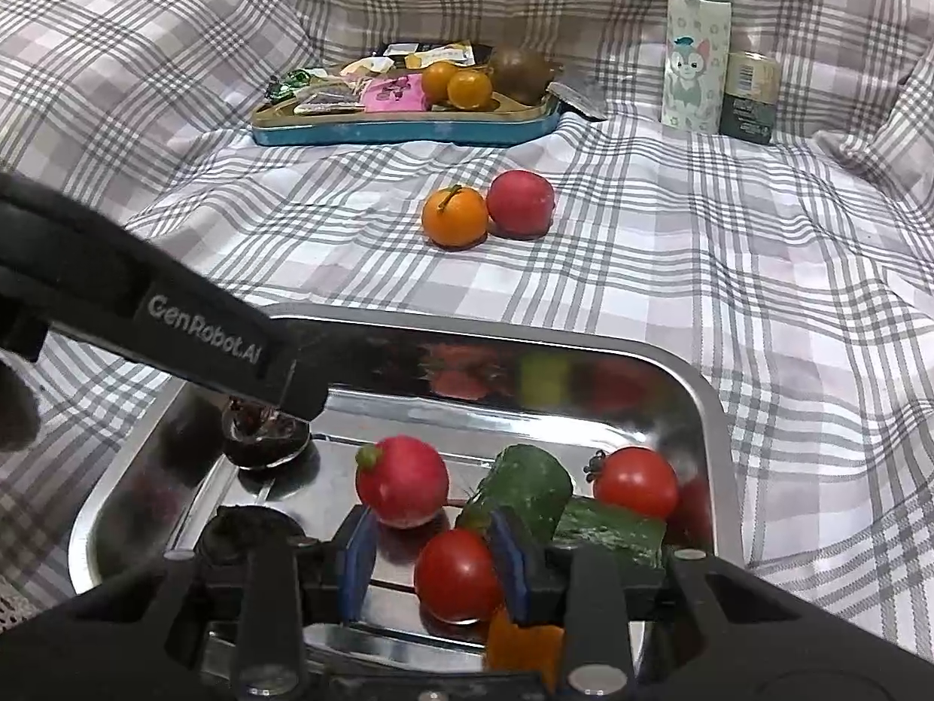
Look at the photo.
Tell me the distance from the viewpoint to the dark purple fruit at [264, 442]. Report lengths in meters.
approximately 0.240 m
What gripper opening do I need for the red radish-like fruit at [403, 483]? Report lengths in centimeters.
approximately 3.6 cm
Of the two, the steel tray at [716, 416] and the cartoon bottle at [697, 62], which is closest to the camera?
the steel tray
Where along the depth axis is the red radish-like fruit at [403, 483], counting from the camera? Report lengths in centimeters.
approximately 20.6 cm
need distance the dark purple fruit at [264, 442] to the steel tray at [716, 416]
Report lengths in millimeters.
approximately 196 mm
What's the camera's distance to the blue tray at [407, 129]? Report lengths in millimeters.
approximately 464 mm
